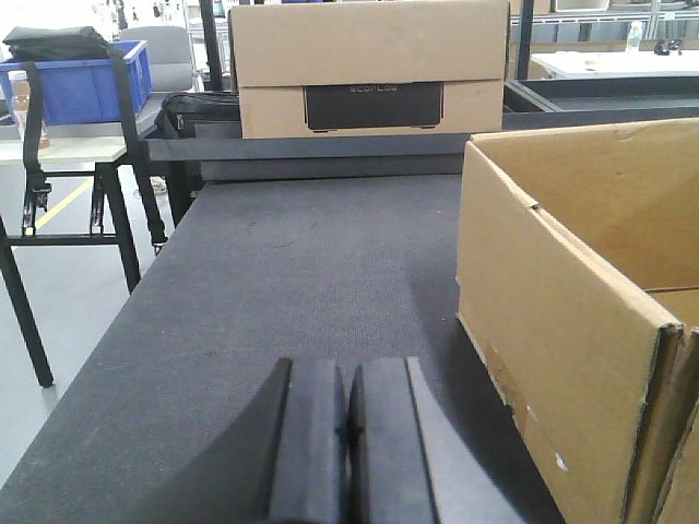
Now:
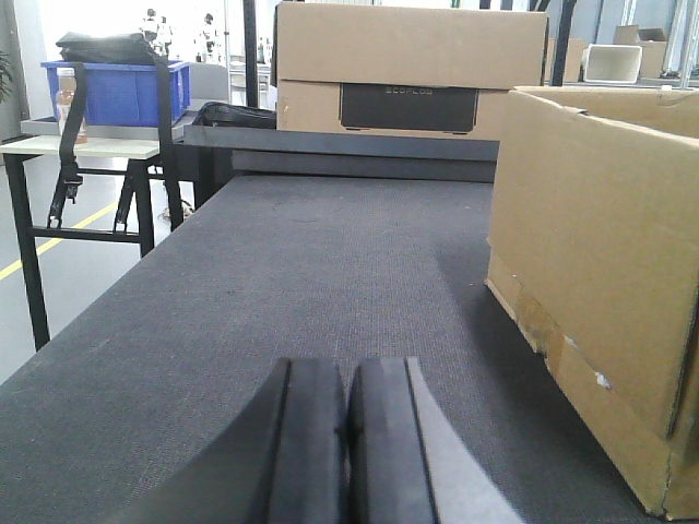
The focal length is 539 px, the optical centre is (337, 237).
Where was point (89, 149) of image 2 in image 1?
[53, 155]
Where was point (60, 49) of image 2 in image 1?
[8, 47]
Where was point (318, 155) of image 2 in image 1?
[288, 160]
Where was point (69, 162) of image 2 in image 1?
[34, 170]
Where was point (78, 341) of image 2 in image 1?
[69, 433]
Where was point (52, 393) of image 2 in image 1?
[53, 503]
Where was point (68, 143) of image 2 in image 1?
[31, 151]
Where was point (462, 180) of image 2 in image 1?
[432, 175]
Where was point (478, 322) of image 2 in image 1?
[451, 370]
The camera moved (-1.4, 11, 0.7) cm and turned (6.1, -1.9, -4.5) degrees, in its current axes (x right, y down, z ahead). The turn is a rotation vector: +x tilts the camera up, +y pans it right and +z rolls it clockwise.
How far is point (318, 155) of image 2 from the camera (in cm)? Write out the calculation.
Match in image 1: (288, 160)
Lens distortion: small
Corrected for the turn = (288, 160) rotated by (-6.1, 1.9, 4.5) degrees = (310, 215)
Shift in y = 215 - 155 = 60 px
Pixels from centre = 215 - 237 = -22 px
Depth = (focal length * move down - pixels from centre * move ahead) / shift = (539 * 11 - (-22) * 0.7) / 60 = (5929 - (-15.4)) / 60 = 5944.4 / 60 = 99.1 cm
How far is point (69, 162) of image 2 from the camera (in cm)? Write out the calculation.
Match in image 1: (34, 170)
Lens distortion: small
Corrected for the turn = (34, 170) rotated by (-6.1, 1.9, 4.5) degrees = (64, 206)
Shift in y = 206 - 162 = 44 px
Pixels from centre = 206 - 237 = -31 px
Depth = (focal length * move down - pixels from centre * move ahead) / shift = (539 * 11 - (-31) * 0.7) / 44 = (5929 - (-21.7)) / 44 = 5950.7 / 44 = 135.2 cm
